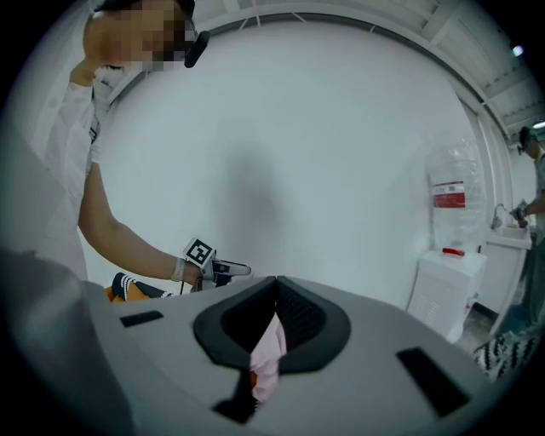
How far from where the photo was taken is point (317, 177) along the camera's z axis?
0.46 metres

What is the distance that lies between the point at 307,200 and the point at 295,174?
112mm

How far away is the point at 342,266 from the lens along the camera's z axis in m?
0.47

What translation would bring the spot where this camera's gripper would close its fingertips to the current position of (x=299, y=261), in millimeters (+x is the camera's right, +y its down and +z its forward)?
(103, 131, 380)

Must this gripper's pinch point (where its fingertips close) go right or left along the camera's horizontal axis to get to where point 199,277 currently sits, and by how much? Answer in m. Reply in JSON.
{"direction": "left", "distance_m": 0.198}

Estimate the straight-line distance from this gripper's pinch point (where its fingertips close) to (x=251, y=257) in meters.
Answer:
0.43

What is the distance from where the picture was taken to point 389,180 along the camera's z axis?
1.392ft

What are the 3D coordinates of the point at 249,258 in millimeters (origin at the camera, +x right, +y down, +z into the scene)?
(-103, 178, 510)

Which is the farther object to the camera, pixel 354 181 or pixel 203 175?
pixel 203 175

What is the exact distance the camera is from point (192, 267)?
0.30 metres

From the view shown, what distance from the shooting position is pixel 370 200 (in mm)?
441

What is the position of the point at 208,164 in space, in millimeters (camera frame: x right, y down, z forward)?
(-298, -226, 516)

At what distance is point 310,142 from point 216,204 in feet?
1.51

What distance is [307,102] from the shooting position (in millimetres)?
449

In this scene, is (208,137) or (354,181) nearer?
(354,181)

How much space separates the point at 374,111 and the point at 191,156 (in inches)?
35.43

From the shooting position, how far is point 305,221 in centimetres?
47.7

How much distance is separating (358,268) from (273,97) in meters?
0.84

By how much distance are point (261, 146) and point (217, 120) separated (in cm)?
28.3

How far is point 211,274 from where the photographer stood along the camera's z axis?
11.83 inches

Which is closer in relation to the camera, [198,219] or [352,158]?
[352,158]

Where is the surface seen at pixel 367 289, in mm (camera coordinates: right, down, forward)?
(411, 329, 454)

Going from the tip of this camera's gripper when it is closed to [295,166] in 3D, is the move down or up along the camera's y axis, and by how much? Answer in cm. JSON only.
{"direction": "up", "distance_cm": 24.0}

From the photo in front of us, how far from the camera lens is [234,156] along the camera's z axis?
49.9 cm

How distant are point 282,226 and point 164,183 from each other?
656 mm
